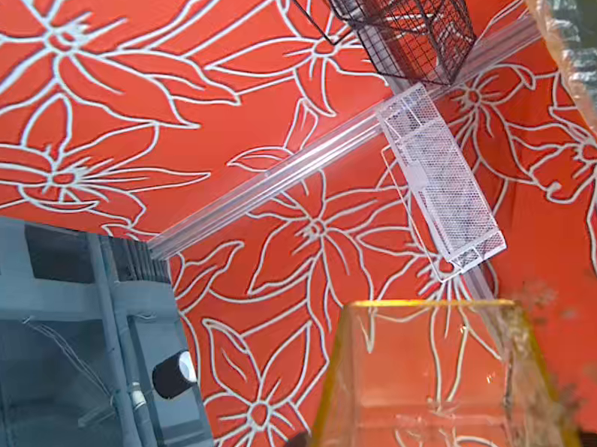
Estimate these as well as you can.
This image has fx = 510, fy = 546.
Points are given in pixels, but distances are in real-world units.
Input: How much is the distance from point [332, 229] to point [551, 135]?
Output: 41.3 cm
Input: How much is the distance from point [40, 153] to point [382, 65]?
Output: 44.5 cm
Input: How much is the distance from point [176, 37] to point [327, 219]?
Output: 40.6 cm
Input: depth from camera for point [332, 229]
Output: 91.7 cm
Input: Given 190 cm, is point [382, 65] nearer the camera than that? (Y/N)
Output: Y
